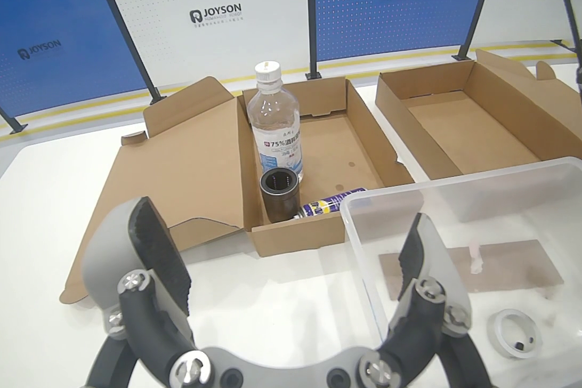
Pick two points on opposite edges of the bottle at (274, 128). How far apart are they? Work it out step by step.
True size: about 13.3 cm
Opposite edges: (267, 61), (279, 167)
Apparent size = sqrt((279 - 267)^2 + (167 - 61)^2) = 107 px
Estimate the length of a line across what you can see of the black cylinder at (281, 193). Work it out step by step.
True size: about 4.9 cm
Opposite edges: (262, 198), (299, 190)
Apparent size = sqrt((299 - 262)^2 + (198 - 190)^2) = 38 px
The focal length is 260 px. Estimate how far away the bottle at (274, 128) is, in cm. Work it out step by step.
Depth = focal length * true size / apparent size = 260 * 13.3 / 107 = 32.3 cm
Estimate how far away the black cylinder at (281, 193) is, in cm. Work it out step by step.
Depth = focal length * true size / apparent size = 260 * 4.9 / 38 = 33.5 cm
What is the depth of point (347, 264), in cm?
32.7
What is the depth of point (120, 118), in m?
2.196
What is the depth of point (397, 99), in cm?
43.8
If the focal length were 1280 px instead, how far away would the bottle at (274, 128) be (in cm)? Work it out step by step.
Depth = focal length * true size / apparent size = 1280 * 13.3 / 107 = 159.1 cm
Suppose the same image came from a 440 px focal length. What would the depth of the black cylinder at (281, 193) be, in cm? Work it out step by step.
Depth = focal length * true size / apparent size = 440 * 4.9 / 38 = 56.7 cm
